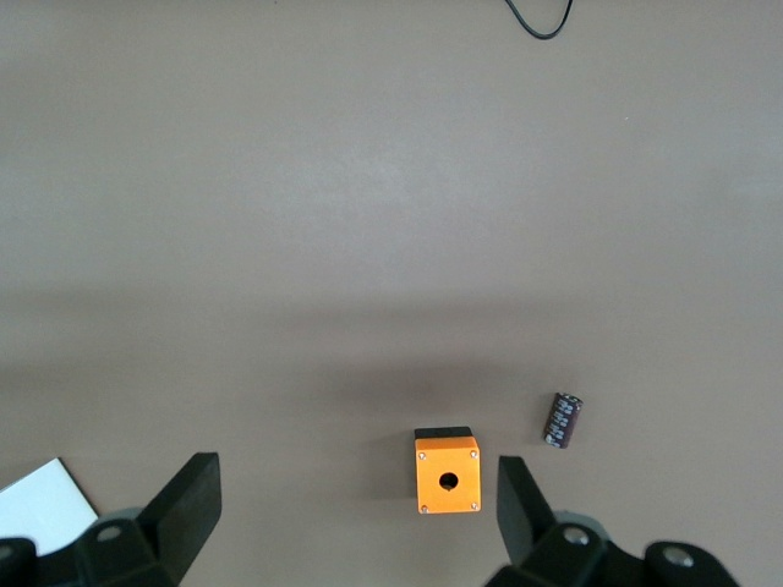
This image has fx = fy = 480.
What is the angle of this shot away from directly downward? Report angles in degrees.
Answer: 7
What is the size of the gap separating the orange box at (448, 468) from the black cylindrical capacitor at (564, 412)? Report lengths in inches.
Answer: 3.5
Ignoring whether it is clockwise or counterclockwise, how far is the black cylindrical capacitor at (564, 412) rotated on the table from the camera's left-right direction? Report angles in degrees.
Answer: 73
